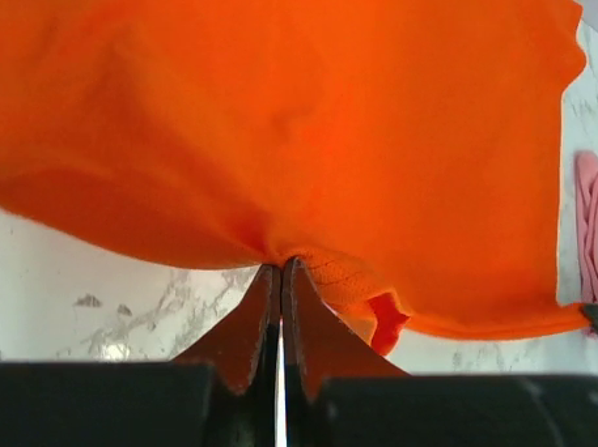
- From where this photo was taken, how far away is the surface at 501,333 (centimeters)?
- Looking through the camera, the surface at 501,333 is about 45.3 centimeters away.
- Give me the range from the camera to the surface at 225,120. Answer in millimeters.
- Seen from the camera, the surface at 225,120 lies at a depth of 290 millimeters.
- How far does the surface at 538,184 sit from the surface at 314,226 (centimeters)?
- The segment joining the surface at 314,226 and the surface at 538,184 has a length of 29.9 centimeters.
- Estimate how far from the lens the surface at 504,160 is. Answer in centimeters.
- The surface at 504,160 has a depth from the camera of 49.0 centimeters.
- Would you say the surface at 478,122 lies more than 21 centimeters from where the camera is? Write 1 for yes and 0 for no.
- 1
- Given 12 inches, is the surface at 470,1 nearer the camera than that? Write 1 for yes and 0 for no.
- 0
